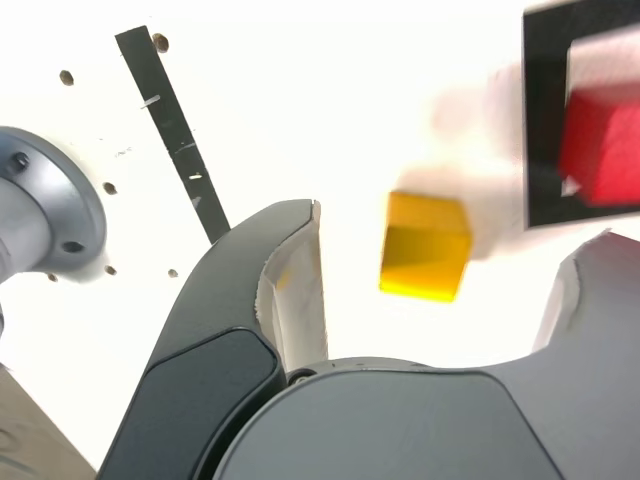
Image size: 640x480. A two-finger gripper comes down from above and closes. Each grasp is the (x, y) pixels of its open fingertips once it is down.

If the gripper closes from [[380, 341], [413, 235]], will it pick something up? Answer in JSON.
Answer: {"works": false, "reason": "finger_hits_object"}

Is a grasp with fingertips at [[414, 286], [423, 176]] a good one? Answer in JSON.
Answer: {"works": true}

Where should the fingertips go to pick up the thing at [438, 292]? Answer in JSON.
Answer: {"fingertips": [[362, 229], [478, 243]]}

